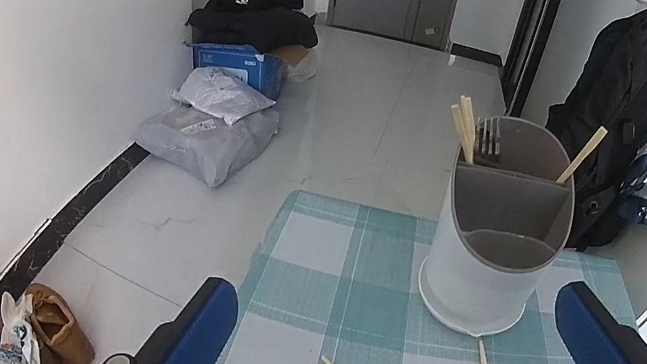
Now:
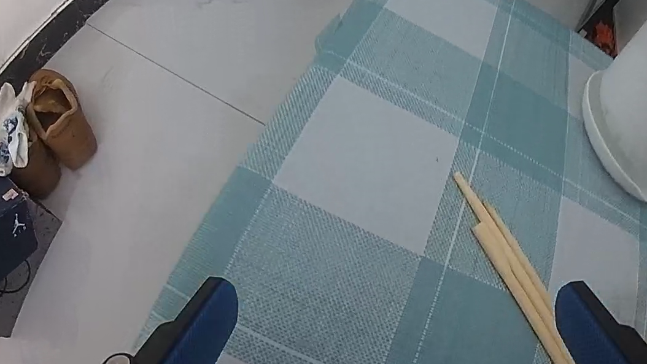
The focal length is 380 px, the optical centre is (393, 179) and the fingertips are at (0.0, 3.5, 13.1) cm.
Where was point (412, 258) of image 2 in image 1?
out of view
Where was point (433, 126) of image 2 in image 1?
[306, 331]
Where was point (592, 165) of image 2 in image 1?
[431, 324]
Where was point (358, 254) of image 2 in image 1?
out of view
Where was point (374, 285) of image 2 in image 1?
out of view
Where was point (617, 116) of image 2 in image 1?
[435, 289]
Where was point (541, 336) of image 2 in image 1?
out of view
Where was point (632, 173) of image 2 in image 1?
[461, 321]
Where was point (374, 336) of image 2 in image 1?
out of view
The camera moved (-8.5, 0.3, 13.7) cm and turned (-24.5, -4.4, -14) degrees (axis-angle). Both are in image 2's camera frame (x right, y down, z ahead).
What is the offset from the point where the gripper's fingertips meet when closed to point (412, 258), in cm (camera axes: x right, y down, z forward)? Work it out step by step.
Same point in image 1: out of view, so can't triangulate
Estimated depth ~ 16.6 cm
Right of the camera = (x - centre x) * depth / focal length = (412 - 393) * 16.6 / 380 = 0.8 cm
Down from the camera = (y - centre y) * depth / focal length = (258 - 179) * 16.6 / 380 = 3.5 cm
From the fingertips = (right, down, depth) - fingertips = (0.8, 3.5, 16.6) - (0.0, 3.5, 13.1) = (0.8, 0.0, 3.5) cm
Between the fingers? no
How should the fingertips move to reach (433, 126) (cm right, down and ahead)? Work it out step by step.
Same point in image 1: (306, 331)
Lens distortion: too large to triangulate
Estimated depth ~ 20.0 cm
Right of the camera = (x - centre x) * depth / focal length = (433 - 393) * 20.0 / 380 = 2.1 cm
Down from the camera = (y - centre y) * depth / focal length = (126 - 179) * 20.0 / 380 = -2.8 cm
From the fingertips = (right, down, depth) - fingertips = (2.1, -2.8, 20.0) - (0.0, 3.5, 13.1) = (2.1, -6.3, 6.9) cm
Between the fingers? no
